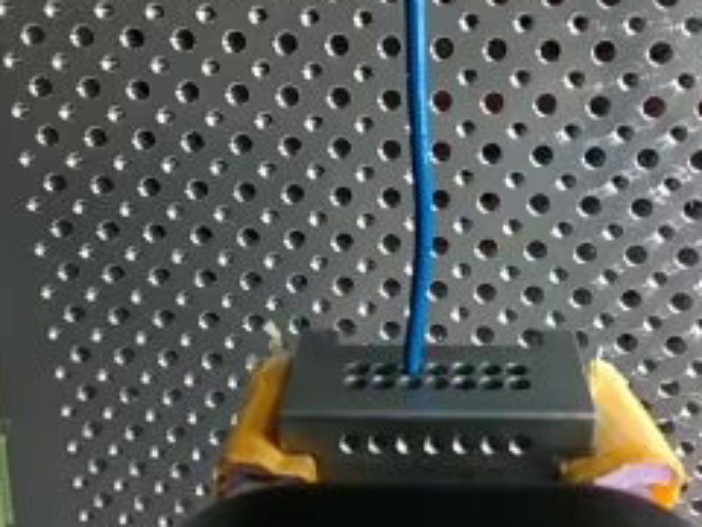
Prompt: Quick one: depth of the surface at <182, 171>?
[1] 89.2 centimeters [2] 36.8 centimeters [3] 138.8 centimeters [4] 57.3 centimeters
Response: [2]

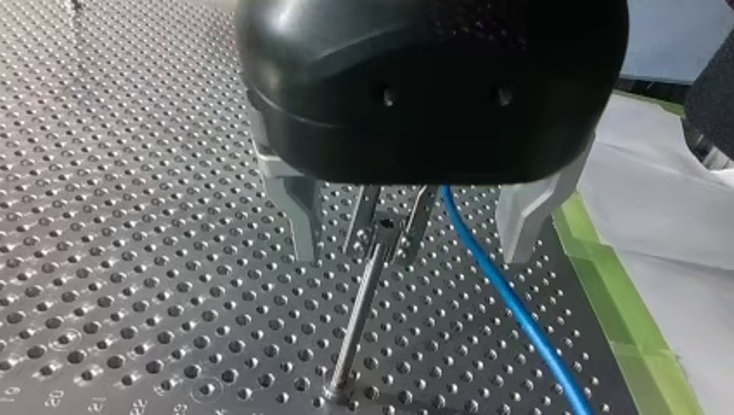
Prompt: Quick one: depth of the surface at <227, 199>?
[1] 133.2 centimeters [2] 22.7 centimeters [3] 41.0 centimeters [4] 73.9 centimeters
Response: [3]

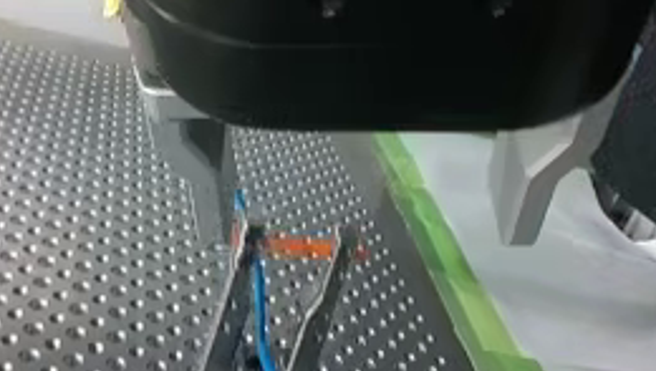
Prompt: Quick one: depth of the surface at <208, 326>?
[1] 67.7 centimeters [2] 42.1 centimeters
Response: [2]

